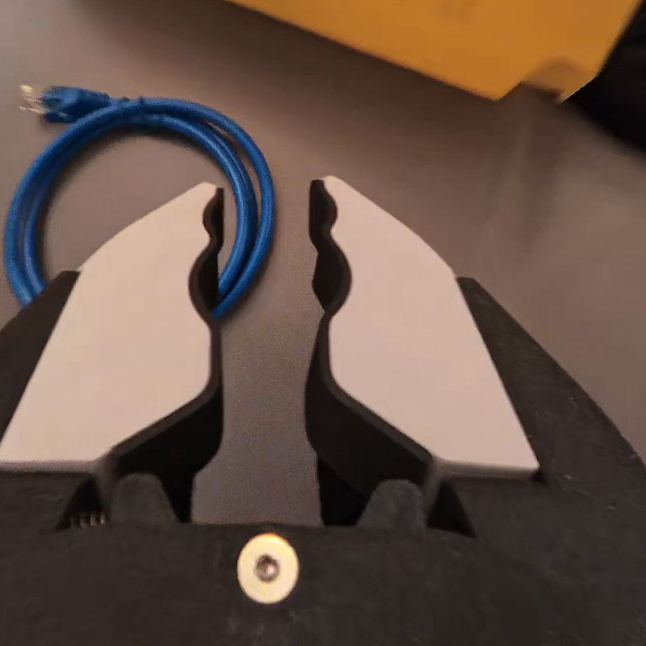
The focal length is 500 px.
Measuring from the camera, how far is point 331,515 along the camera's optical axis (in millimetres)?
222

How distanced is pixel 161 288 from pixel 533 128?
21.1 cm

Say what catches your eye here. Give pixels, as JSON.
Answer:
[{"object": "grey table", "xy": [483, 269]}, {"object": "blue ethernet cord", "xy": [130, 185]}]

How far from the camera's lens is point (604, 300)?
0.232m

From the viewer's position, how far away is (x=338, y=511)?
0.222m

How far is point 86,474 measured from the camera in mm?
64

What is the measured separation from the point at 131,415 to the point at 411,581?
0.039 m

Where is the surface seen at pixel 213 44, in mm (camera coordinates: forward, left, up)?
(220, 54, 138)

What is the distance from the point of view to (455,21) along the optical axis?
178 millimetres

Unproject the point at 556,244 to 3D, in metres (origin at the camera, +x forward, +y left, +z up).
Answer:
(0.231, -0.104, 0.038)

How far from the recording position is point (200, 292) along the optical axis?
0.093 meters

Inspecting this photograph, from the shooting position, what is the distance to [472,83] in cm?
21.9

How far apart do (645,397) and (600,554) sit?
19.7cm

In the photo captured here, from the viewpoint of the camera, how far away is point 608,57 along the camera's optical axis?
21.5cm
